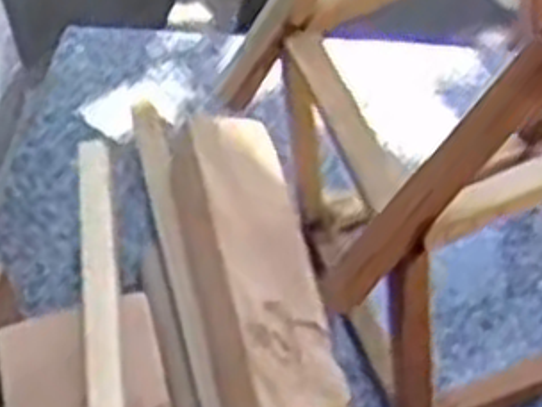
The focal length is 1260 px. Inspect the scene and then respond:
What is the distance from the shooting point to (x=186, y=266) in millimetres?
536

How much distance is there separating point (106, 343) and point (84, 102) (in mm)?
193

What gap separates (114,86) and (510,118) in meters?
0.305

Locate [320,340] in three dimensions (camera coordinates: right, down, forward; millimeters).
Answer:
(19, 53, 489)

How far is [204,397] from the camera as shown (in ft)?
1.642

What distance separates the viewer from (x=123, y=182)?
0.589m

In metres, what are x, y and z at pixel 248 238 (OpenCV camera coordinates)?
(-0.009, 0.014, 0.505)

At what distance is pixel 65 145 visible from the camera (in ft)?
2.022

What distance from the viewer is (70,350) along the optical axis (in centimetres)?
48.3

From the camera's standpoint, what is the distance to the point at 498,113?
14.59 inches

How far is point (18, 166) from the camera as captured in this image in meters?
0.613

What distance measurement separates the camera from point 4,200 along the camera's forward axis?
0.601 meters

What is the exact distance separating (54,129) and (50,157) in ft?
0.052

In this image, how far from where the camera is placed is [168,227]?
560 millimetres

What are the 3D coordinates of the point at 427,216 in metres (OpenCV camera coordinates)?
(0.048, 0.004, 0.387)
